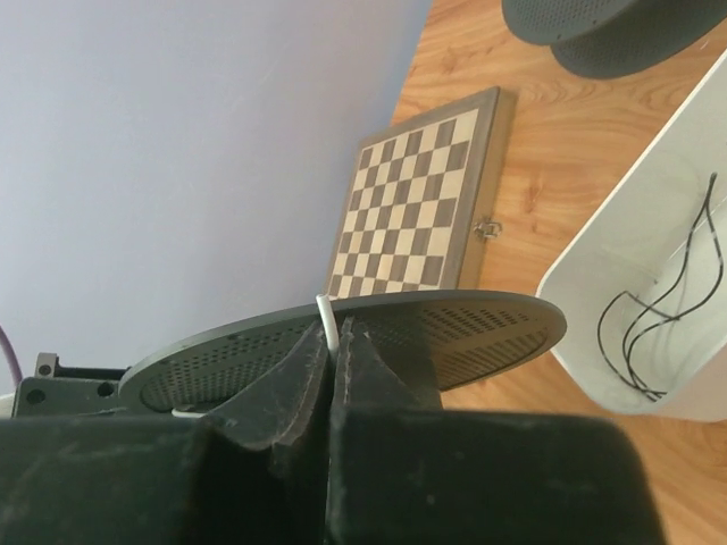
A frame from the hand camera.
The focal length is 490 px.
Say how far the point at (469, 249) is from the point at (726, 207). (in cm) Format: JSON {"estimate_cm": 21.0}
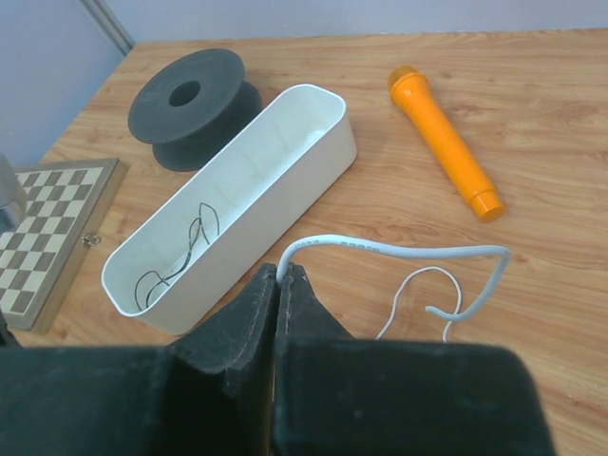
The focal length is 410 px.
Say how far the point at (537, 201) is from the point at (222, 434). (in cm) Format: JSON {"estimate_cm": 43.5}
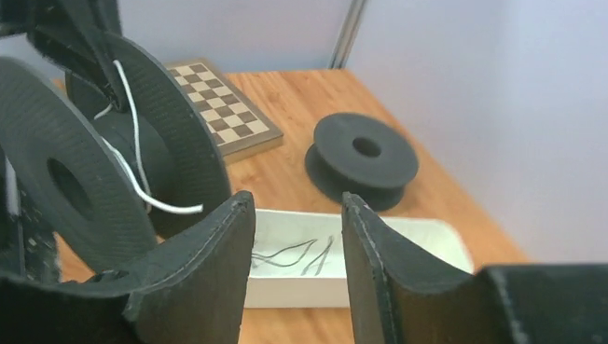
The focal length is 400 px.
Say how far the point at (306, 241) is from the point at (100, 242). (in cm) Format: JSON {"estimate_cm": 33.5}
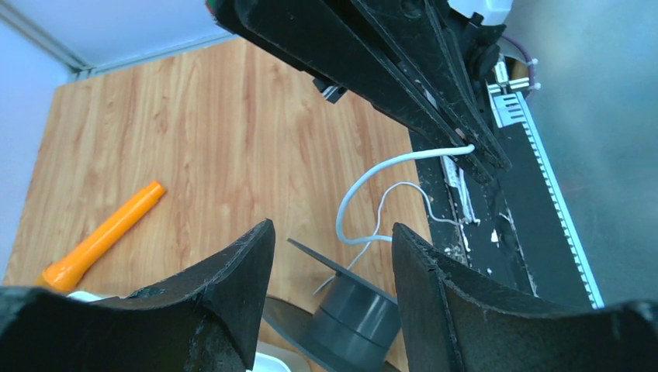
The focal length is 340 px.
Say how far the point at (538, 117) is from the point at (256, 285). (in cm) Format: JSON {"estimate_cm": 48.1}
